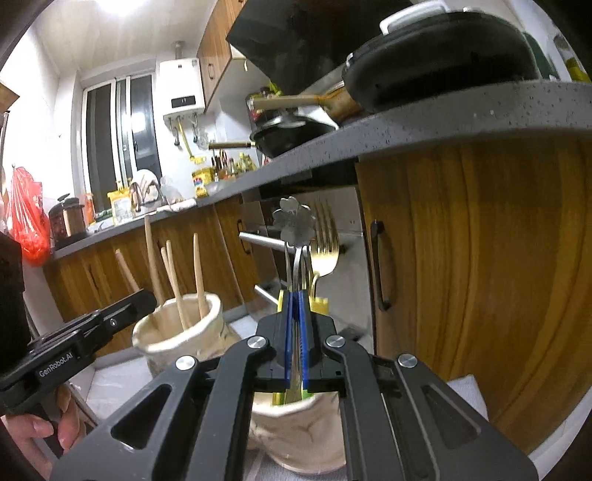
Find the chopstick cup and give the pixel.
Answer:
[178,333]

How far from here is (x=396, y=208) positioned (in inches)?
11.10

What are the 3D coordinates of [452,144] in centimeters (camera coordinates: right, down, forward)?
(16.9, -10.5, 18.3)

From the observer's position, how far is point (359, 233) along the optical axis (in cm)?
35.8

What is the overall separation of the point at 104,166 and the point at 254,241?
171.6cm

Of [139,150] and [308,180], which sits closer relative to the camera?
[308,180]

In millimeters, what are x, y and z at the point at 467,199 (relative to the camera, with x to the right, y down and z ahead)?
(187, -47, 189)

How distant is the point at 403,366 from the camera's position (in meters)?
0.063

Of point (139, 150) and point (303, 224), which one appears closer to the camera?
point (303, 224)

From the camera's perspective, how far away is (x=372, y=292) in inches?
14.73

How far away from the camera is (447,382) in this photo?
0.837 ft

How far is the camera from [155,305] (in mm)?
140

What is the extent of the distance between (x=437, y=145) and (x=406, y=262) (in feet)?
0.541

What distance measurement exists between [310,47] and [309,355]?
1128 mm

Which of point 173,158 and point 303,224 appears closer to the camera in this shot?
point 303,224

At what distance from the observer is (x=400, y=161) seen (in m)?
0.251

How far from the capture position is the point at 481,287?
0.195 meters

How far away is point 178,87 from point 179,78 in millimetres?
96
